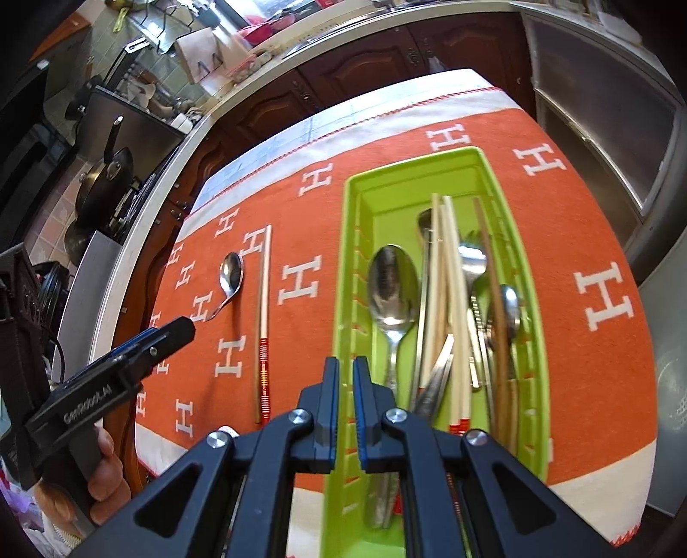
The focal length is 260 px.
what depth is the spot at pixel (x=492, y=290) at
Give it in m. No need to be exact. It's roughly 0.14 m from the lens.
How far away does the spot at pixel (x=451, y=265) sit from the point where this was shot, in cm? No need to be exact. Approximately 16 cm.
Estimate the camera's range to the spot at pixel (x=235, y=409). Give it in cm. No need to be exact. The depth is 23 cm.
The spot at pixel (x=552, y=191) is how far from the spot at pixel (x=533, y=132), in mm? Just about 99 mm.
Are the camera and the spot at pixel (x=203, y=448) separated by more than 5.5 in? no
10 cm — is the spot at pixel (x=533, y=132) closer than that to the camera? no
